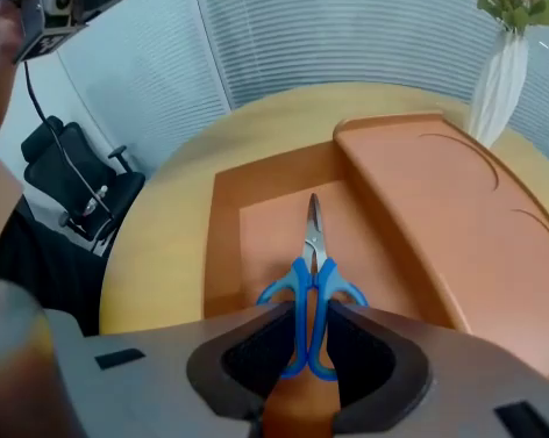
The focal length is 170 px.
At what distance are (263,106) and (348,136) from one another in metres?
0.39

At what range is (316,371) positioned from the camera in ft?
0.27

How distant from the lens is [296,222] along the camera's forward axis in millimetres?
184

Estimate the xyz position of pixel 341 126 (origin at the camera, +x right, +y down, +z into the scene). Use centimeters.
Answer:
(6.2, -9.1, 14.9)

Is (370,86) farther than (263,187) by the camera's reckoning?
Yes

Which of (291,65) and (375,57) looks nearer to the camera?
(375,57)

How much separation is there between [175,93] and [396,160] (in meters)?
0.93

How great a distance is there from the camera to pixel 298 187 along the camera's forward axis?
202 millimetres

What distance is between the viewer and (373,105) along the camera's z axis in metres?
0.34

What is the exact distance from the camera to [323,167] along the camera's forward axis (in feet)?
0.60

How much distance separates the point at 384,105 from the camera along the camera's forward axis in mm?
330

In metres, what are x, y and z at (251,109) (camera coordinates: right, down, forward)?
(-0.071, -0.297, 0.441)

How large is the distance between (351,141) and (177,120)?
0.94 metres

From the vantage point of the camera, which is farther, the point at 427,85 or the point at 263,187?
the point at 427,85

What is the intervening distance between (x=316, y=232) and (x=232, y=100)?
770 millimetres

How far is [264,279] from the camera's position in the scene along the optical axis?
0.16 metres

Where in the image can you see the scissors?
(313, 264)

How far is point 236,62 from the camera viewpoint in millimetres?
536
